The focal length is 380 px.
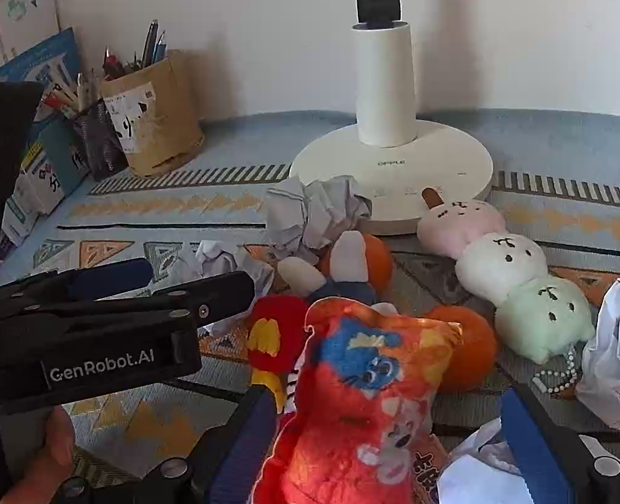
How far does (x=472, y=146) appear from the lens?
282 mm

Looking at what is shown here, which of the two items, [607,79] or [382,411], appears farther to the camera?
[607,79]

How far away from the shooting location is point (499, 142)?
30.7 cm

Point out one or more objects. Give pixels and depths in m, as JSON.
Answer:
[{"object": "red plush", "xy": [361, 422], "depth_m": 0.108}]

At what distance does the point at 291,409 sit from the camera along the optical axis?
12.5 cm

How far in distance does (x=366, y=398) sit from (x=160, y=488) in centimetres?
6.9

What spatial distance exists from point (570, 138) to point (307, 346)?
323 millimetres

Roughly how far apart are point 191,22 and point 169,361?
38.7cm

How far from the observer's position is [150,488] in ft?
0.21

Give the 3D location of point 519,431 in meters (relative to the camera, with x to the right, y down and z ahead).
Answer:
(0.052, 0.045, 0.077)

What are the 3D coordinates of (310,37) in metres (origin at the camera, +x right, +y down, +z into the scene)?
(-0.009, -0.212, 0.334)

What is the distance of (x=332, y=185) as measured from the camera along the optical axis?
219 millimetres

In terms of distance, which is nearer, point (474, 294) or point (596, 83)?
point (474, 294)

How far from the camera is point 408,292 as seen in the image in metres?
0.21

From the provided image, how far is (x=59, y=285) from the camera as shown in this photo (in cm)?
16.7

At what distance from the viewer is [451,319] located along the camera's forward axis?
0.496 ft

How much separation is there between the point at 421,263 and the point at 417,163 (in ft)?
0.30
